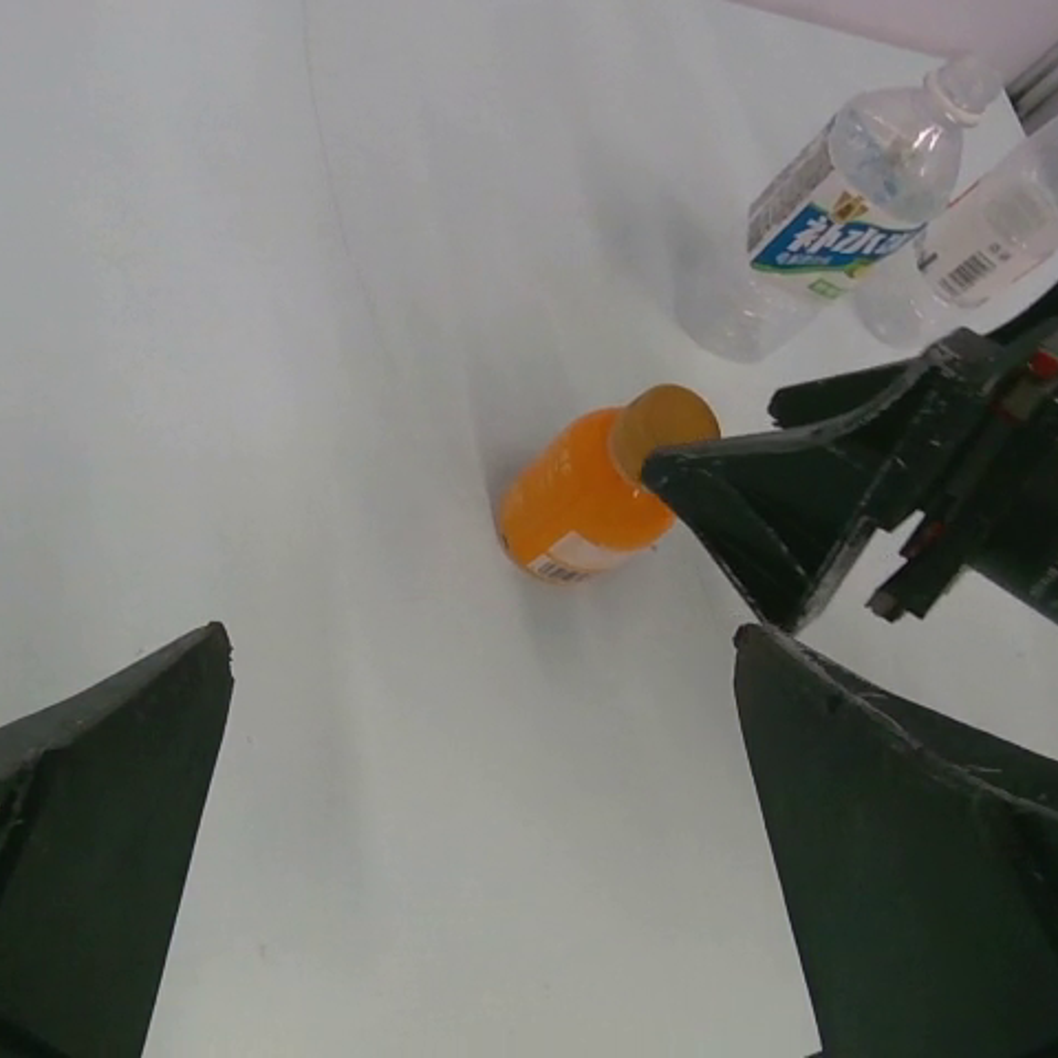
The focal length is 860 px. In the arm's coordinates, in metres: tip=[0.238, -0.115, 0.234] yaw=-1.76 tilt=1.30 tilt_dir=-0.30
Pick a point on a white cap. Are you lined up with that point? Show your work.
White cap: at (964, 87)
Going straight down, the gripper lands at: (278, 787)
Error right in the image ≈ 0.245 m
Error up in the image ≈ 0.288 m
Image right, in the arm's axes = (cos(yaw), sin(yaw)) = (cos(-1.76), sin(-1.76)) = (-0.188, -0.982)
Image up, in the arm's axes = (-sin(yaw), cos(yaw)) = (0.982, -0.188)
Move = error right × image right + error up × image up = 0.245 × (-0.188, -0.982) + 0.288 × (0.982, -0.188) = (0.237, -0.295) m
New position = tip + move = (0.238, -0.115) + (0.237, -0.295) = (0.475, -0.410) m
Length of the move = √(0.237² + (-0.295)²) = 0.378 m
Lined up (within 0.02 m)? 0.378 ≥ 0.02, so no
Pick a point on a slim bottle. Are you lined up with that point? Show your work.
Slim bottle: at (876, 170)
Going straight down, the gripper lands at: (278, 787)
Error right in the image ≈ 0.233 m
Error up in the image ≈ 0.275 m
Image right, in the arm's axes = (cos(yaw), sin(yaw)) = (cos(-1.76), sin(-1.76)) = (-0.188, -0.982)
Image up, in the arm's axes = (-sin(yaw), cos(yaw)) = (0.982, -0.188)
Move = error right × image right + error up × image up = 0.233 × (-0.188, -0.982) + 0.275 × (0.982, -0.188) = (0.226, -0.281) m
New position = tip + move = (0.238, -0.115) + (0.226, -0.281) = (0.464, -0.396) m
Length of the move = √(0.226² + (-0.281)²) = 0.361 m
Lined up (within 0.02 m)? 0.361 ≥ 0.02, so no
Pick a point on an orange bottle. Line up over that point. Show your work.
Orange bottle: at (578, 512)
Going straight down, the gripper lands at: (278, 787)
Error right in the image ≈ 0.105 m
Error up in the image ≈ 0.110 m
Image right, in the arm's axes = (cos(yaw), sin(yaw)) = (cos(-1.76), sin(-1.76)) = (-0.188, -0.982)
Image up, in the arm's axes = (-sin(yaw), cos(yaw)) = (0.982, -0.188)
Move = error right × image right + error up × image up = 0.105 × (-0.188, -0.982) + 0.110 × (0.982, -0.188) = (0.088, -0.124) m
New position = tip + move = (0.238, -0.115) + (0.088, -0.124) = (0.326, -0.239) m
Length of the move = √(0.088² + (-0.124)²) = 0.152 m
Lined up before moving (within 0.02 m)? 0.152 ≥ 0.02, so no
